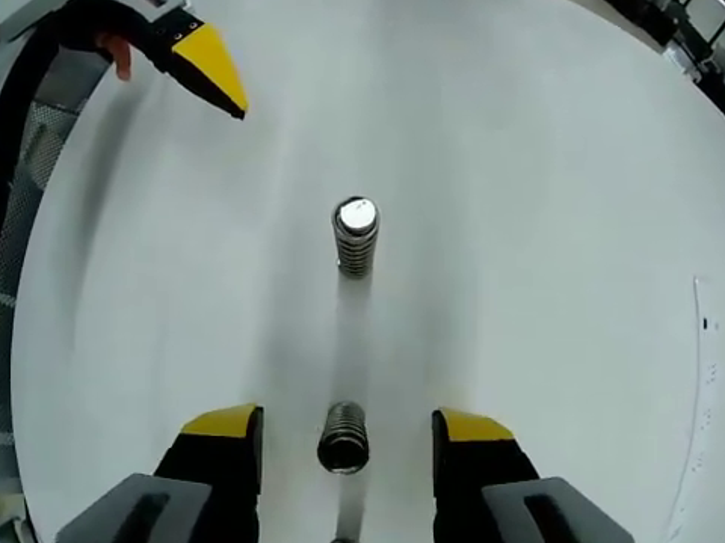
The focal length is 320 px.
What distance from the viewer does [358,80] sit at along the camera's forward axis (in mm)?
188

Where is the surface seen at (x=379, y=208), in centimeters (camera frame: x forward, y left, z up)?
(16.3, -0.9, 3.2)

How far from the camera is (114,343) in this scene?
13.6 cm

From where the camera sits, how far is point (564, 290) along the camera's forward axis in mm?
157

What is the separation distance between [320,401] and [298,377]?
0.015 m

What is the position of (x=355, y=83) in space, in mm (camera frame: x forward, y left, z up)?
(187, 3, 125)

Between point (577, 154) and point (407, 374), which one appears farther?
point (577, 154)

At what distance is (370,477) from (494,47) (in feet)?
1.057

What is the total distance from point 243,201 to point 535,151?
0.607 ft

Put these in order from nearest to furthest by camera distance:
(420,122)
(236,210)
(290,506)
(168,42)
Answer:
(168,42)
(290,506)
(236,210)
(420,122)

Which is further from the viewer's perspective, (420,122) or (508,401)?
(420,122)

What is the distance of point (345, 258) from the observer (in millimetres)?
133

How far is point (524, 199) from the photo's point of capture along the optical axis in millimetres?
170

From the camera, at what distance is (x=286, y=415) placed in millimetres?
134

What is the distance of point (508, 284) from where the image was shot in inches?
6.13

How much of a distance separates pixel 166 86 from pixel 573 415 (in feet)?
1.167

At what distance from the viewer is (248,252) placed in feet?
0.504

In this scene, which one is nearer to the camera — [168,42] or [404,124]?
[168,42]

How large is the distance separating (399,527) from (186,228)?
0.194 metres

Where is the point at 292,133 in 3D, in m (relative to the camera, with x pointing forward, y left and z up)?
(0.174, 0.040, 0.082)

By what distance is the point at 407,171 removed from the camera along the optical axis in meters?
0.170

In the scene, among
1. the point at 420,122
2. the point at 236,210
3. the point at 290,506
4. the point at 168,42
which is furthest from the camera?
the point at 420,122

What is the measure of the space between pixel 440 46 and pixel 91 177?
0.937 ft
